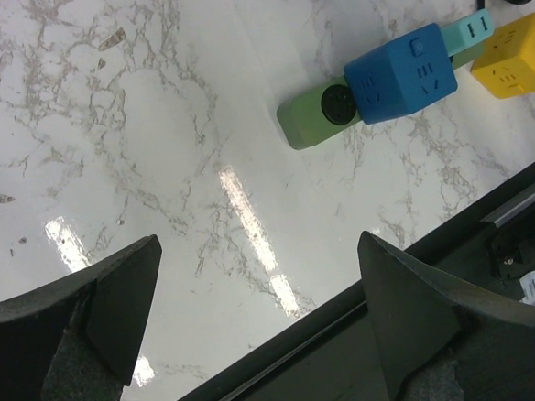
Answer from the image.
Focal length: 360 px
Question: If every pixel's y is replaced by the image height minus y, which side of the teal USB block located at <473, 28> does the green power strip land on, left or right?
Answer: Left.

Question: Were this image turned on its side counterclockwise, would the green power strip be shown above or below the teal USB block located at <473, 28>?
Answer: Below.

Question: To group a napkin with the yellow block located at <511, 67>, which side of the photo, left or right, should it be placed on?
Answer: Right.

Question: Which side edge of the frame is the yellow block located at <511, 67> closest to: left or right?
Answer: Right.

